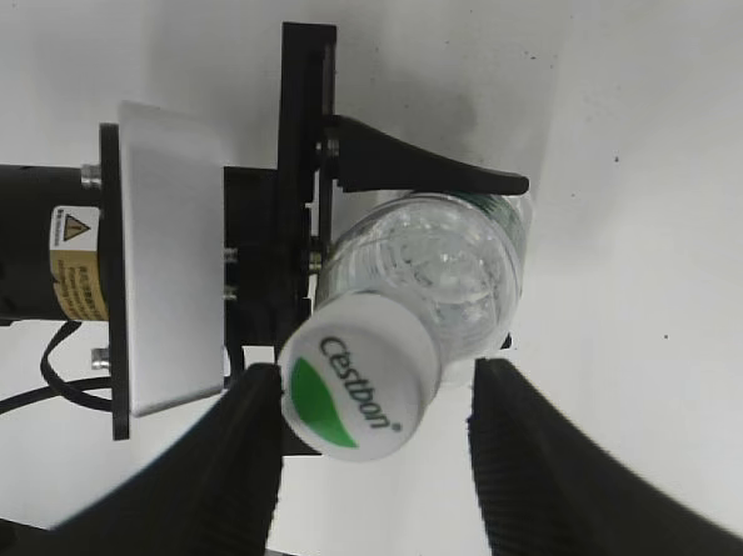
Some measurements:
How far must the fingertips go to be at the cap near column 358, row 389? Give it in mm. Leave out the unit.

8

